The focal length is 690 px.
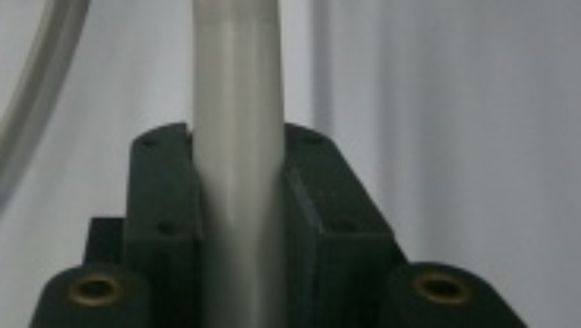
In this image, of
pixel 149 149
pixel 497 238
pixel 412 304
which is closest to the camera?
pixel 412 304

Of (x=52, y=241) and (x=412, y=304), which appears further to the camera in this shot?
(x=52, y=241)

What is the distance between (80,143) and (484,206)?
0.141 meters

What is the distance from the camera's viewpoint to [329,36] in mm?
263

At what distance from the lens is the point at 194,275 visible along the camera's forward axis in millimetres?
79

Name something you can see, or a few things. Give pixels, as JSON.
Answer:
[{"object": "grey hanger", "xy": [235, 118]}]

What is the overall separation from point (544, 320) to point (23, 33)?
216 millimetres

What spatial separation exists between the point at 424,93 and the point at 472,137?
2.2 cm

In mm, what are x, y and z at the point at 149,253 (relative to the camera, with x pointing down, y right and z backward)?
(10, -16, -77)

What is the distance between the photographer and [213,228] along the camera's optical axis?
9.3 cm

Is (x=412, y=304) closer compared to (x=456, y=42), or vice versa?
(x=412, y=304)

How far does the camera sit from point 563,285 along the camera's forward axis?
0.221 metres

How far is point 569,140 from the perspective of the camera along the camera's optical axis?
242mm

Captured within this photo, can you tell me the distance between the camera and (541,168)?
238 millimetres

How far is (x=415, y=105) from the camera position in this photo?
0.249m

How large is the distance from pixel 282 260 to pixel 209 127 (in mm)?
21

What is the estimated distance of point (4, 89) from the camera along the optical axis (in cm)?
25.9

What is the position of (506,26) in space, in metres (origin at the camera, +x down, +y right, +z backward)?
(-0.050, 0.076, -0.262)
